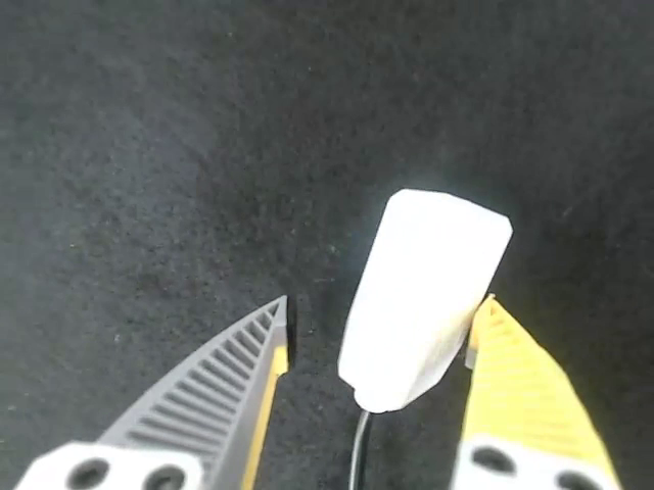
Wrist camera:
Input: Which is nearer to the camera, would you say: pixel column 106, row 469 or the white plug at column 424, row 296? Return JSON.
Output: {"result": "pixel column 106, row 469"}
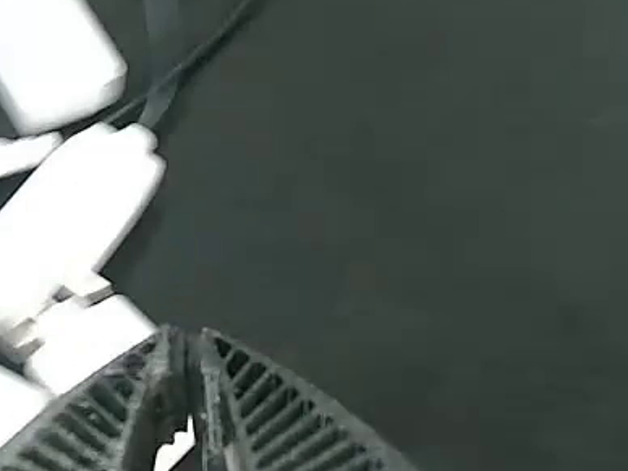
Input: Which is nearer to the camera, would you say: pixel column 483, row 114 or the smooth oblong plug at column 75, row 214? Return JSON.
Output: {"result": "smooth oblong plug at column 75, row 214"}
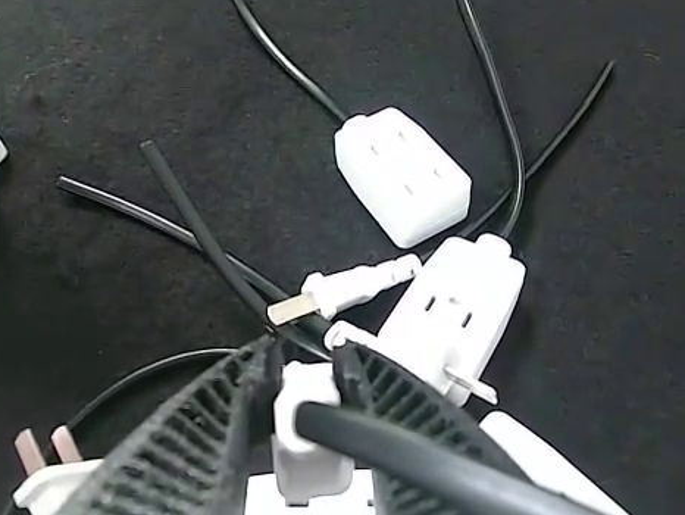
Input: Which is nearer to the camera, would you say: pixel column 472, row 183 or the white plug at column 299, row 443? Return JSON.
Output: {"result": "white plug at column 299, row 443"}
